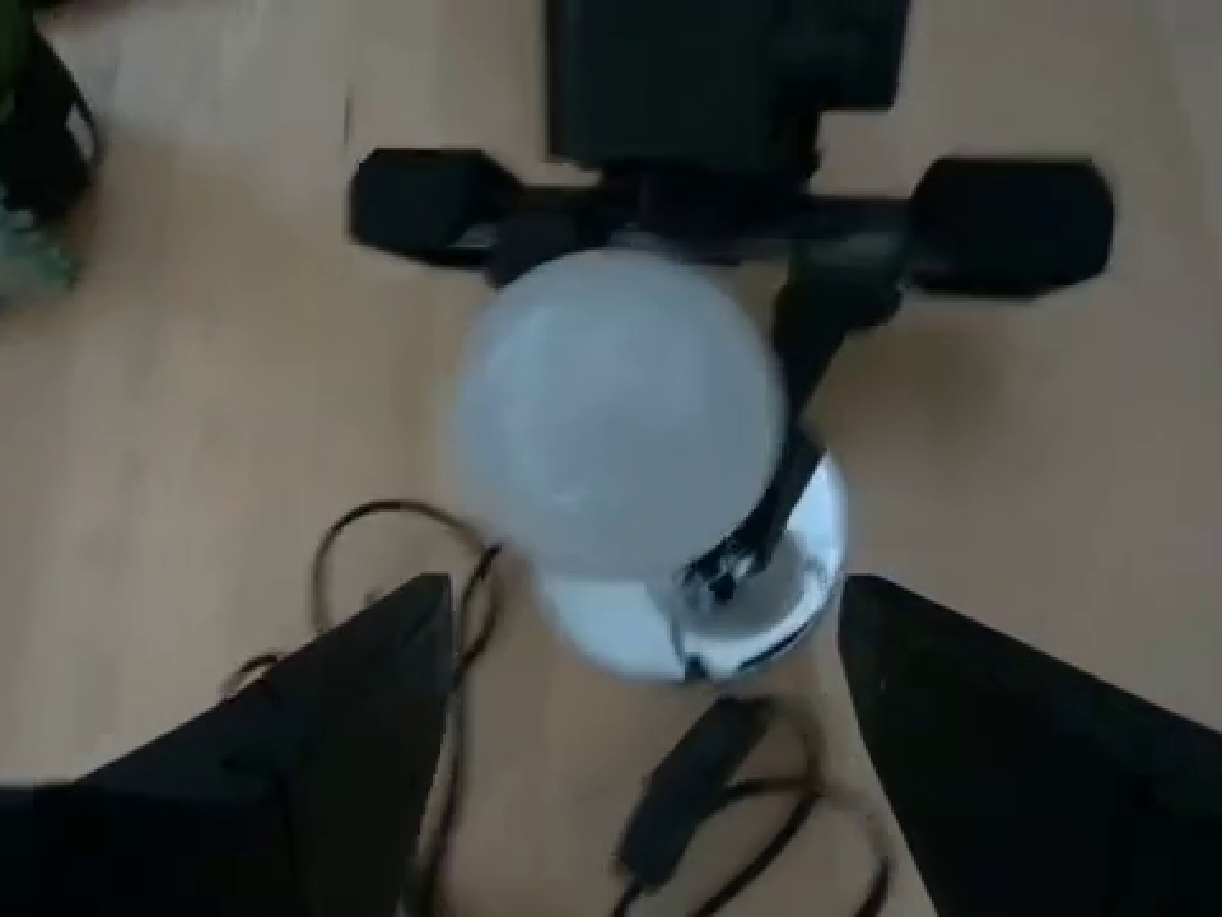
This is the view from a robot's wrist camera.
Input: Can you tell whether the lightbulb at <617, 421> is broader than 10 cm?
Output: no
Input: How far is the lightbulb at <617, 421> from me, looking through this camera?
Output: 13.0 cm
